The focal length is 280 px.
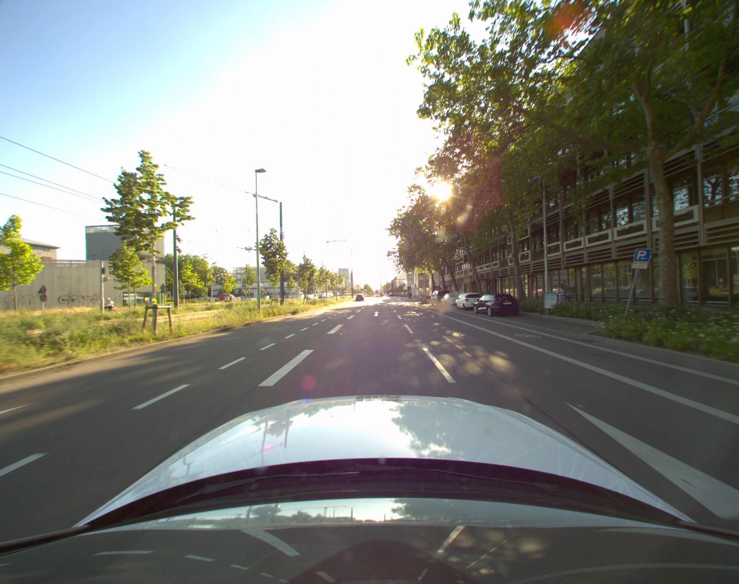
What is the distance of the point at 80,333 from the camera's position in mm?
7737

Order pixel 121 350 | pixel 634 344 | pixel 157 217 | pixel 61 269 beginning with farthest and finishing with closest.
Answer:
pixel 61 269, pixel 157 217, pixel 634 344, pixel 121 350

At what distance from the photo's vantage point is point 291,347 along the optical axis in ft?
25.5

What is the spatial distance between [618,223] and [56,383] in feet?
92.2

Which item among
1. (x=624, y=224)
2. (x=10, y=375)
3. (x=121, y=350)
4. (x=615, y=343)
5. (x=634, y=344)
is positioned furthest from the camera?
(x=624, y=224)

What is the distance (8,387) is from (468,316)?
17.9 m

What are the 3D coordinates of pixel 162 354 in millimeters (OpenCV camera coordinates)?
(-5266, 1576, 6849)

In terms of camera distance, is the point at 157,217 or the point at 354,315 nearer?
the point at 157,217

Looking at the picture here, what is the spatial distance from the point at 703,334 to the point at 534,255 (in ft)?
83.5

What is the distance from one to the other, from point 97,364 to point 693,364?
499 inches

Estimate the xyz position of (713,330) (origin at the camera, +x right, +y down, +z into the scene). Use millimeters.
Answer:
(7972, 934, 6498)

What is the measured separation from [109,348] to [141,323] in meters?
2.98

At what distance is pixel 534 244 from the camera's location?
3086 centimetres

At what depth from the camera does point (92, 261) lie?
3726 centimetres

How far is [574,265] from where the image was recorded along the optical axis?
2392 cm

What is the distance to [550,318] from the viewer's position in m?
14.6

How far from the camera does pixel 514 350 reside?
7294 mm

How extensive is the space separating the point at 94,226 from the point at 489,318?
60.4m

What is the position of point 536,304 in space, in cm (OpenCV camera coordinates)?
(1048, 92, 1796)

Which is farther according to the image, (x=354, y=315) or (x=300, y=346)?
(x=354, y=315)

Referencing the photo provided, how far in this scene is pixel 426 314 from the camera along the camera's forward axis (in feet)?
63.6

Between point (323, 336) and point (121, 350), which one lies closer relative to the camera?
point (121, 350)

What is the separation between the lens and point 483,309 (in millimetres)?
18617
